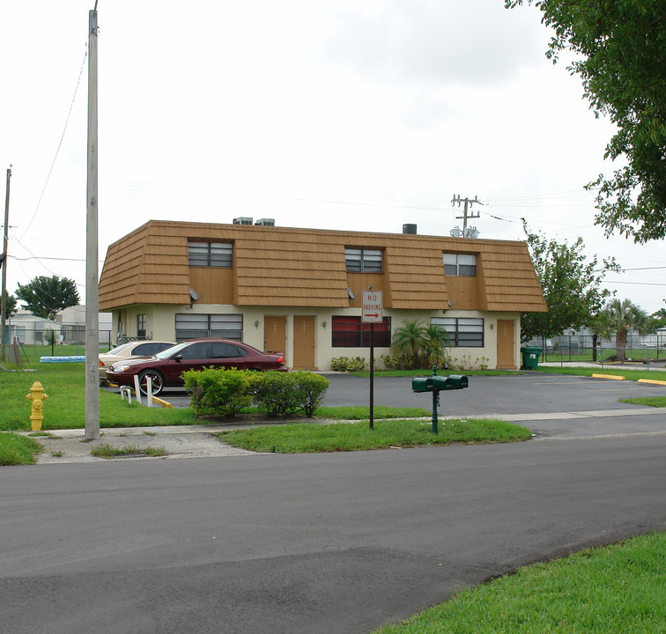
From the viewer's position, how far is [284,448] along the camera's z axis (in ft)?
40.7

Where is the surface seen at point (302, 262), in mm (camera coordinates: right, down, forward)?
(-1295, -2308, 31188)

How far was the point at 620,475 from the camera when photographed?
9984 millimetres

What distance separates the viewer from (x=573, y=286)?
39281mm

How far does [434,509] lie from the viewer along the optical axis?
7797 mm

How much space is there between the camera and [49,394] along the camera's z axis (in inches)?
750

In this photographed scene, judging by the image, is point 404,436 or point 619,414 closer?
point 404,436

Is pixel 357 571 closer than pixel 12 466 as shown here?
Yes

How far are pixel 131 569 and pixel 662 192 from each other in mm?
9139

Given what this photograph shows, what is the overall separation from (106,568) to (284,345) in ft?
85.0

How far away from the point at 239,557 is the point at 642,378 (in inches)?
1089

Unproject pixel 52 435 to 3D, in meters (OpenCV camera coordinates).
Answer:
(-5.18, 2.19, 13.52)

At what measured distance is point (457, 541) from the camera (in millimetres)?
6598

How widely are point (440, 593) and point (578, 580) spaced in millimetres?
995

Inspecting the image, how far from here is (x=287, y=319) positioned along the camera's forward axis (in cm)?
3148

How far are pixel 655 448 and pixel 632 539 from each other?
22.8 feet

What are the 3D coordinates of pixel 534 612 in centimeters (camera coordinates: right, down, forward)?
(127, 186, 460)

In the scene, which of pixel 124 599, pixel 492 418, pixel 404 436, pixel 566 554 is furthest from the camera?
pixel 492 418

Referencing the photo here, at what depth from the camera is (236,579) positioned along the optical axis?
5.40m

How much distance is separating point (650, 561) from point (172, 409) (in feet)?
40.5

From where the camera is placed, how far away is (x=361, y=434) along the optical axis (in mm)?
13531

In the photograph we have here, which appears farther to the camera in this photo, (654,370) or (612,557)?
(654,370)

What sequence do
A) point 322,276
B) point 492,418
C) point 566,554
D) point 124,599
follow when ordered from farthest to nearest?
point 322,276 → point 492,418 → point 566,554 → point 124,599
